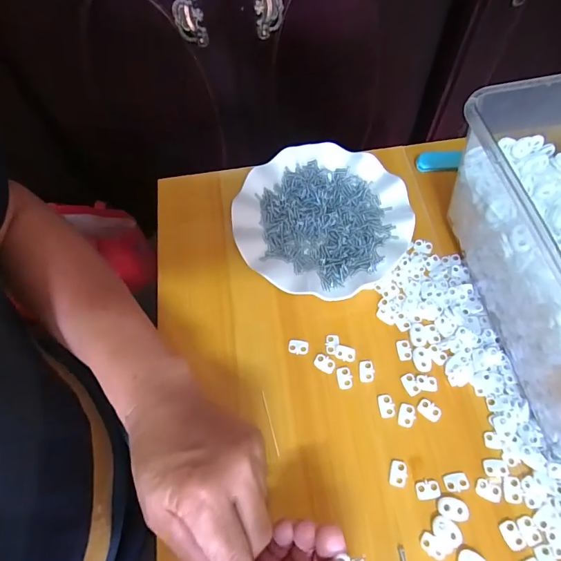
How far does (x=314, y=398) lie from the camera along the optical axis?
35.3 cm

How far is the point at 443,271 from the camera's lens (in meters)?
0.397

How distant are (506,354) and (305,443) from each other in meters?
0.195

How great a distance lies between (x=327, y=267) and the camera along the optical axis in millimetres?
392

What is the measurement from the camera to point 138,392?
10.71 inches

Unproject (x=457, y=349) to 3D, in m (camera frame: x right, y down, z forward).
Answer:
(0.162, 0.064, 0.361)

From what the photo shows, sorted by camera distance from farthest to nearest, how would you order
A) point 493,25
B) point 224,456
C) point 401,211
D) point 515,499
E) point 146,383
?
1. point 493,25
2. point 401,211
3. point 515,499
4. point 146,383
5. point 224,456

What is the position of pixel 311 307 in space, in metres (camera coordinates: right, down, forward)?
(0.030, 0.027, 0.387)

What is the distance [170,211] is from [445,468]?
37.0 cm

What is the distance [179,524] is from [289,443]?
0.121 m

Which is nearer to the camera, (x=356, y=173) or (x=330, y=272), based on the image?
(x=330, y=272)

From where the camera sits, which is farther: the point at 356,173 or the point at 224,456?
the point at 356,173

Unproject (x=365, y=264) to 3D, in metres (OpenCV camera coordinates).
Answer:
(0.084, -0.016, 0.388)

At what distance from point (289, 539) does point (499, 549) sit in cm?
16.6

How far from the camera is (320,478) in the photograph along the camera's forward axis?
0.325 m

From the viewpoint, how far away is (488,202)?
32.8 centimetres

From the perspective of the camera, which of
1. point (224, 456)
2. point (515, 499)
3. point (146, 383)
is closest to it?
point (224, 456)

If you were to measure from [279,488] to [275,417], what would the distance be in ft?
0.182

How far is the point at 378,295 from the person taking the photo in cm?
39.0

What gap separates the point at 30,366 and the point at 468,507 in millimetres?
354

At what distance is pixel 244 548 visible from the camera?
22.3 cm

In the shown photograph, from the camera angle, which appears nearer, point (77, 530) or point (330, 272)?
point (77, 530)

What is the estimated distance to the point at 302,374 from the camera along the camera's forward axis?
363 millimetres
